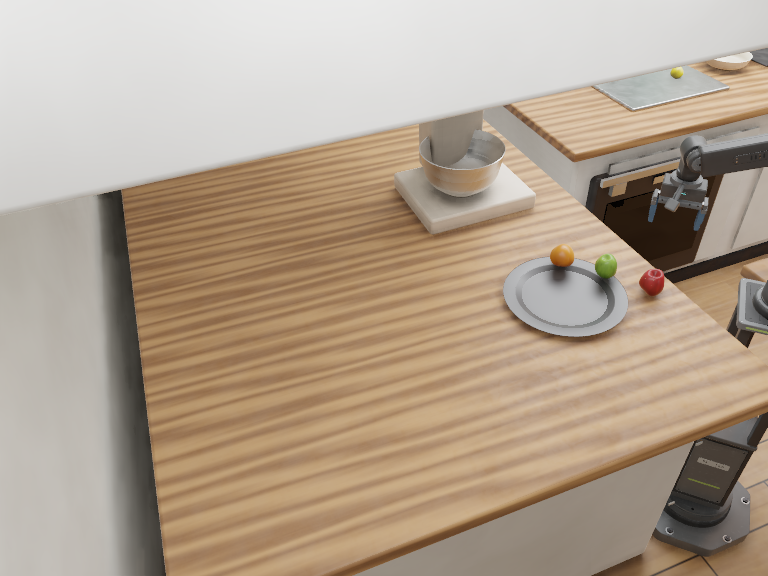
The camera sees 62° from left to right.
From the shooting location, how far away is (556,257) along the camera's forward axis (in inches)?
67.85

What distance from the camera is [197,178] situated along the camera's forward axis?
224.8cm

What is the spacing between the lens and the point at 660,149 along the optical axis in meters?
2.492

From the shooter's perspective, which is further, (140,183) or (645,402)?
(645,402)

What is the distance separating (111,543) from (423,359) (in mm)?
771

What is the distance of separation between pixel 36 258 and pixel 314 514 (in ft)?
2.506

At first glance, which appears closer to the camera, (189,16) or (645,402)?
(189,16)

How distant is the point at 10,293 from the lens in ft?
3.526

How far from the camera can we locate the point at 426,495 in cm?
126.4

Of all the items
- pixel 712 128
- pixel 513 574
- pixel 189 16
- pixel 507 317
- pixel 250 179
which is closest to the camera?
pixel 189 16

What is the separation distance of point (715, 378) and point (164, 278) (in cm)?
145.8

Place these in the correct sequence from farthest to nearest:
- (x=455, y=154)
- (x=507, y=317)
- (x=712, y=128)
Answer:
(x=712, y=128)
(x=455, y=154)
(x=507, y=317)

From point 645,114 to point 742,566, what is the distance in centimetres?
163.0

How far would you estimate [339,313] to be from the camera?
168.0 cm

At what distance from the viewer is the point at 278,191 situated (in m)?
2.157

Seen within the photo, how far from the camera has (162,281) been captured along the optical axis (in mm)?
1817

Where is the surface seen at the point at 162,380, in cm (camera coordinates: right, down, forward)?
(-53.3, 22.3, 152.9)

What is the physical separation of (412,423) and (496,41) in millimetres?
851

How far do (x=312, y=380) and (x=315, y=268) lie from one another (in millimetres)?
425

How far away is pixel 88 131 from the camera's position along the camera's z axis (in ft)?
2.302

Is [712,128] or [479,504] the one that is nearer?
[479,504]

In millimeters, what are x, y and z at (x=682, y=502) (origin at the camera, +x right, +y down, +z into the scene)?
(979, 703, 2083)

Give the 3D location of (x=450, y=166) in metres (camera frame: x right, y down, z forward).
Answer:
(0.215, -0.394, 2.058)
